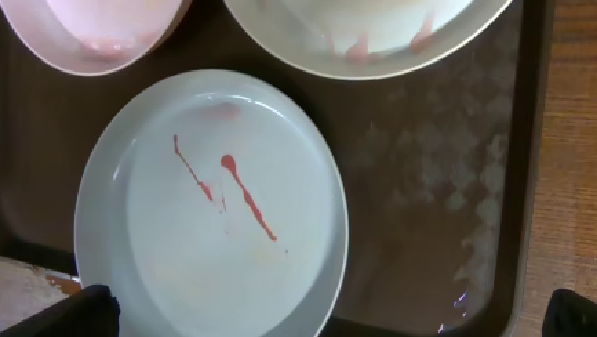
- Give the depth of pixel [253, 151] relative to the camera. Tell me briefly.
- Looks like 26.9 cm.
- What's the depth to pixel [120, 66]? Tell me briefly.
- Estimated at 29.4 cm.
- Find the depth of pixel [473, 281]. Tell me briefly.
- Estimated at 23.2 cm.
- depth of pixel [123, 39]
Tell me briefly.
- Looks like 31.2 cm.
